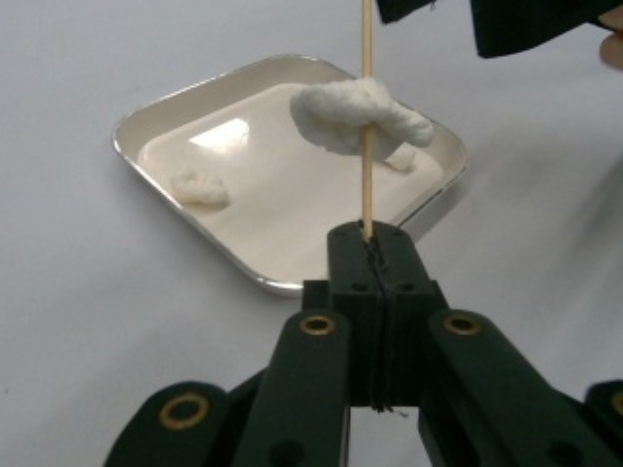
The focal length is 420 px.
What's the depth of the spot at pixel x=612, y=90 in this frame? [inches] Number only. 13.2
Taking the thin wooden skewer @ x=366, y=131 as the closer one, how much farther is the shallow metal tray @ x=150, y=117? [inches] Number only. 4.4
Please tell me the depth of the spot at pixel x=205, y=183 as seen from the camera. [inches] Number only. 8.1
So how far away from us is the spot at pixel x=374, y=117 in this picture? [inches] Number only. 4.5
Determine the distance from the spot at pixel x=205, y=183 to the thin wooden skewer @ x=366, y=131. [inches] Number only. 4.2
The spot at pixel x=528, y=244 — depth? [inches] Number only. 8.5
